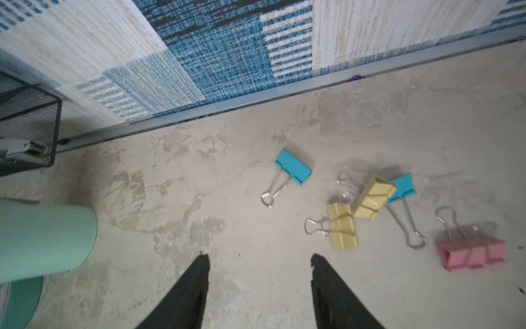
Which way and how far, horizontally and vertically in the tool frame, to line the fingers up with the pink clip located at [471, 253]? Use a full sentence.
Aligning the claw with the pink clip located at [471, 253] in the end effector's frame takes 21.6 centimetres to the right and 7.4 centimetres down.

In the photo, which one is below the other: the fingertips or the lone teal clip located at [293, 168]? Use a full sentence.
The fingertips appear below the lone teal clip located at [293, 168] in the photo.

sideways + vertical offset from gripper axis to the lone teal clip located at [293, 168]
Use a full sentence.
Aligning the claw with the lone teal clip located at [293, 168] in the end effector's frame takes 4.6 centimetres to the right and 3.8 centimetres down.

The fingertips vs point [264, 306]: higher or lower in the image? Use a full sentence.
In the image, the fingertips appear higher than point [264, 306].

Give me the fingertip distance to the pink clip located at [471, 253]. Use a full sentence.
Right now, the pink clip located at [471, 253] is 23.9 centimetres from the gripper tips.

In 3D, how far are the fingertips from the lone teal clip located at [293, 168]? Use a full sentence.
The lone teal clip located at [293, 168] sits 18.3 centimetres from the gripper's fingertips.

